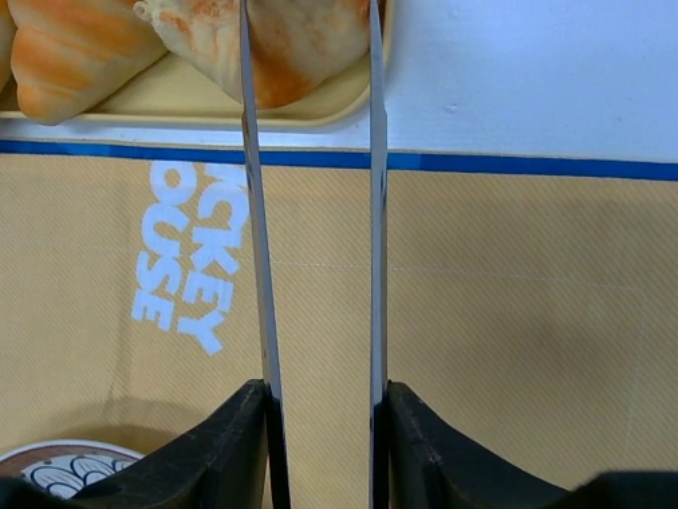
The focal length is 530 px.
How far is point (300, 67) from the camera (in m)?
0.206
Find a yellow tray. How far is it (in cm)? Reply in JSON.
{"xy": [170, 95], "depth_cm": 25.0}
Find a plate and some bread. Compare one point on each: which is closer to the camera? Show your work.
Plate: pixel (59, 468), depth ≈ 28.0 cm
Bread: pixel (81, 48), depth ≈ 22.0 cm
Depths: 22.0 < 28.0
Answer: bread
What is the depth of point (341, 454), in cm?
26.2
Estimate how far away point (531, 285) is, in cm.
23.0
